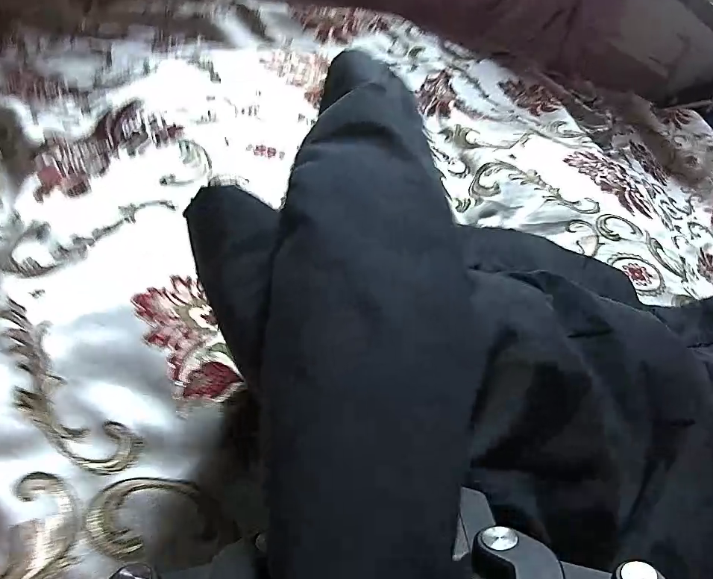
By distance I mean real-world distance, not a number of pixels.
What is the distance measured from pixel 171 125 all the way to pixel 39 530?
34.5 cm

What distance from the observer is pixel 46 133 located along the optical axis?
39.2 cm

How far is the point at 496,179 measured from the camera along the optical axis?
1.821ft

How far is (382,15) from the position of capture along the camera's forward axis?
0.80m

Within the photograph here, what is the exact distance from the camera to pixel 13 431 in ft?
0.56

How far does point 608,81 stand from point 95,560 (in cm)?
151.5

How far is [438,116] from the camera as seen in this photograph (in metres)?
0.67

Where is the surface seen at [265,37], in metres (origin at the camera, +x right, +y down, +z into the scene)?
(-0.163, -0.446, 0.713)

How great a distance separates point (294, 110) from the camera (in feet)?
1.49

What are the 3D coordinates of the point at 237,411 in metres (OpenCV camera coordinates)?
(-0.058, 0.058, 0.212)

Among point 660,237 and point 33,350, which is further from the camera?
point 660,237

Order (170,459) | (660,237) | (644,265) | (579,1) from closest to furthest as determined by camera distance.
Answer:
(170,459) → (644,265) → (660,237) → (579,1)

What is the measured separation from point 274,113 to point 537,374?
0.40 metres

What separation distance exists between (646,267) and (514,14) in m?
0.86

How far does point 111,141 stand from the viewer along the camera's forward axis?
381 mm

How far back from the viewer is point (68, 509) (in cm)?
15.9

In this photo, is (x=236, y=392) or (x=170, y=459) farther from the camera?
(x=236, y=392)

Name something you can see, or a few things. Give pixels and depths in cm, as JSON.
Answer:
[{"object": "large black garment", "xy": [615, 382], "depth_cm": 13.6}]
